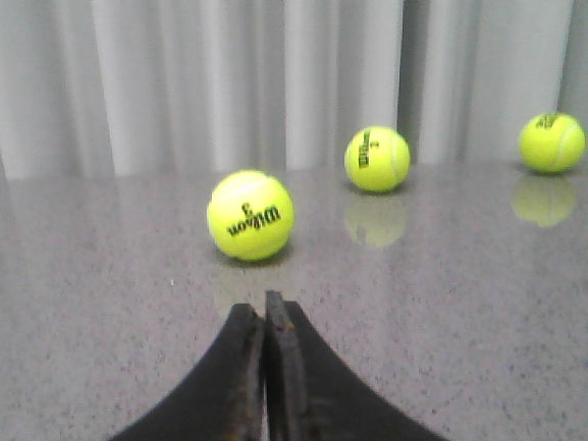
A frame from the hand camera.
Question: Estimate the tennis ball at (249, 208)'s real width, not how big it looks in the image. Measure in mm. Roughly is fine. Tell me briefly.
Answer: Something like 65 mm.

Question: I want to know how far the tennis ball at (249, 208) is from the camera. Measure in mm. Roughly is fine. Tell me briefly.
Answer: I'd say 370 mm.

